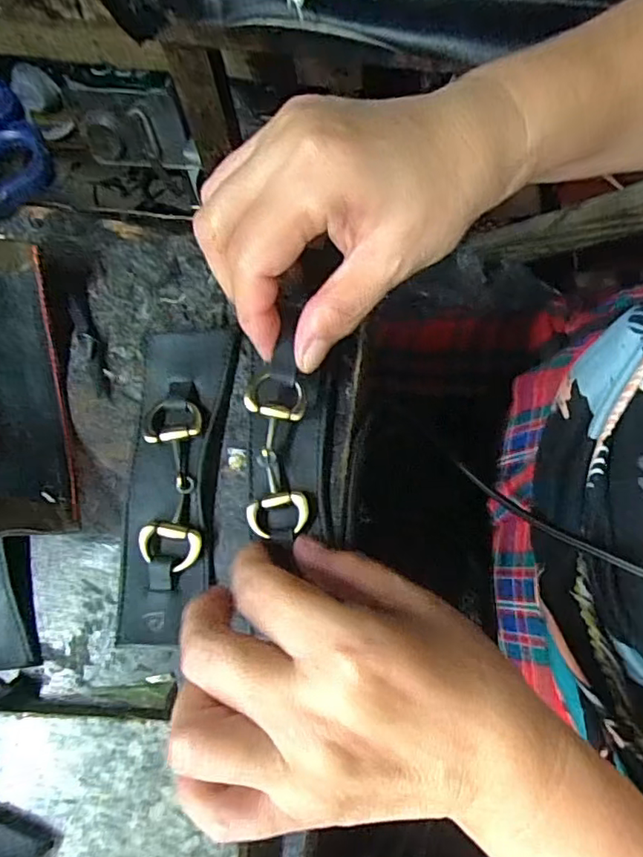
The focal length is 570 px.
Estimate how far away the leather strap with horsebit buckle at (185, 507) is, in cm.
24.7
